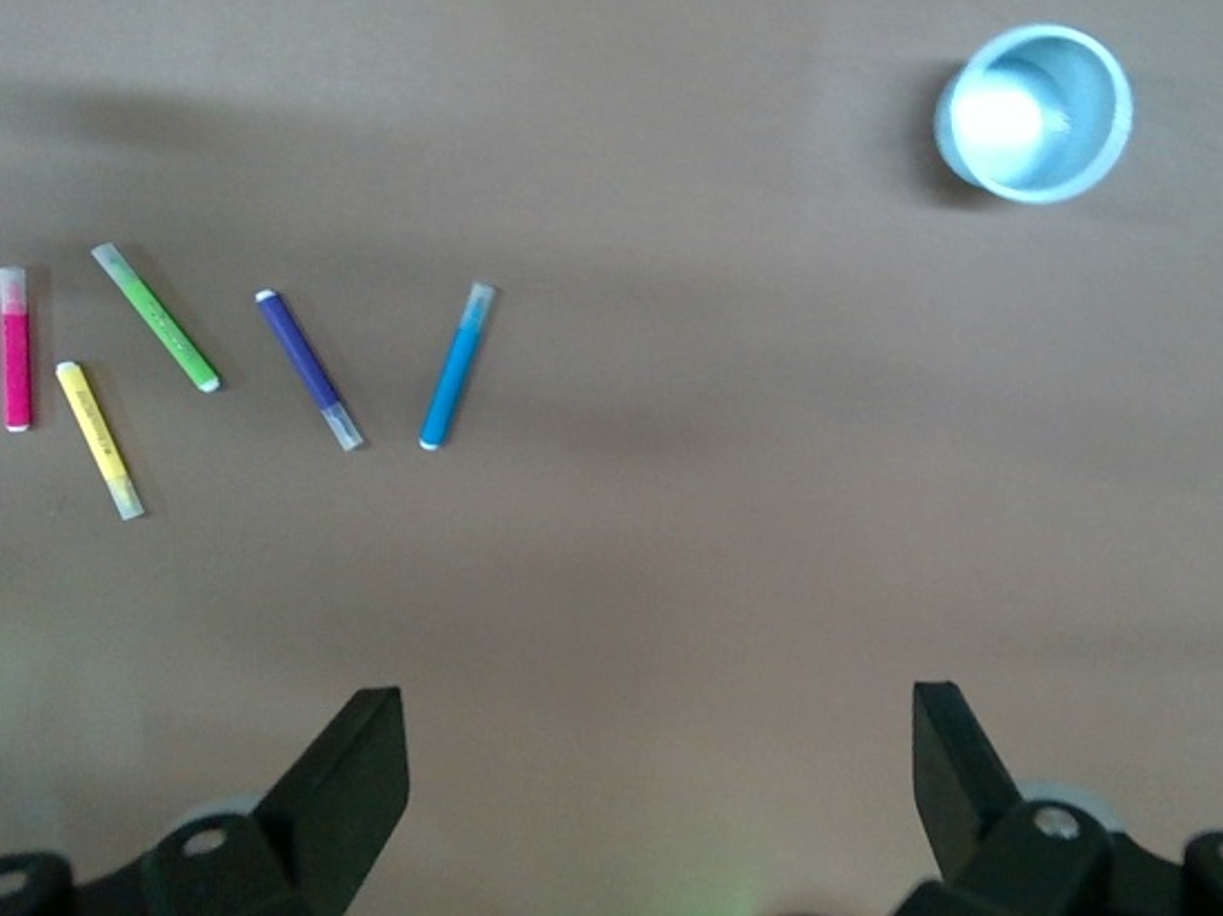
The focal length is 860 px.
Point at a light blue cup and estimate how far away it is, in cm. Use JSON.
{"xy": [1035, 112], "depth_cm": 53.3}
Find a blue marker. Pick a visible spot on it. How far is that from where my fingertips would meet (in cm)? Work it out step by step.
Where the fingertips would meet: pixel (660, 699), depth: about 16.4 cm
Blue marker: pixel (454, 367), depth: about 62.1 cm
Ahead = object depth - fingertip depth = 62.1 - 16.4 = 45.7 cm
Right of the fingertips: about -17.8 cm
Down from the fingertips: about -7.3 cm
Straight-line distance = sqrt(ahead^2 + right^2 + down^2) = sqrt(45.7^2 + (-17.8)^2 + (-7.3)^2) = 49.6 cm
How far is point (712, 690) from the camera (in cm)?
66.2
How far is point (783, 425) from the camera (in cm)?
60.6
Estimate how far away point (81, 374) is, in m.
0.673
